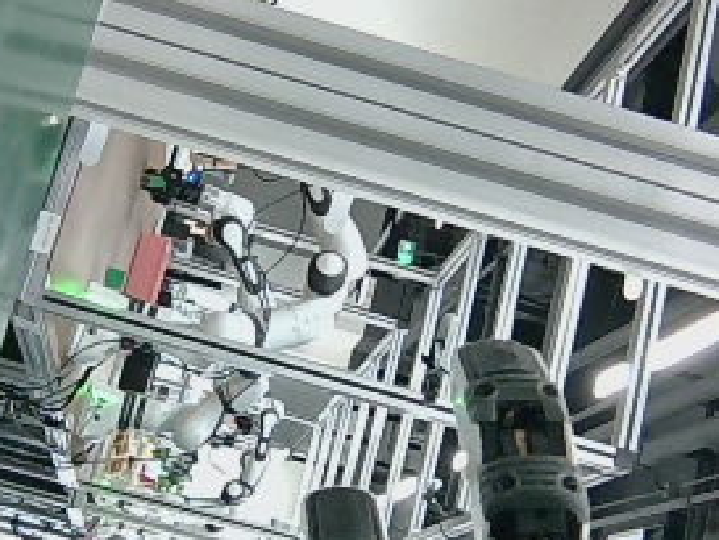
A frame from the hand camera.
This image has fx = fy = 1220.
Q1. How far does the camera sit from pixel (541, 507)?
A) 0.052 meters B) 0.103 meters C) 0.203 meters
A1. C

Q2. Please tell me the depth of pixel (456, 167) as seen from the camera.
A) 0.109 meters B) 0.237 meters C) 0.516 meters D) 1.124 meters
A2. C

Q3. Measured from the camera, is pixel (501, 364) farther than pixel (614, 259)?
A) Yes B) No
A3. B

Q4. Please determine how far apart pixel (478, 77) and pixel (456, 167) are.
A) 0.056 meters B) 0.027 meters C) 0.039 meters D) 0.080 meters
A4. C

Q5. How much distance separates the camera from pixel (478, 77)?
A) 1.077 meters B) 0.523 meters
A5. B

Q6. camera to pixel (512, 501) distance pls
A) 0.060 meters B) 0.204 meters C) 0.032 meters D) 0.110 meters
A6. B

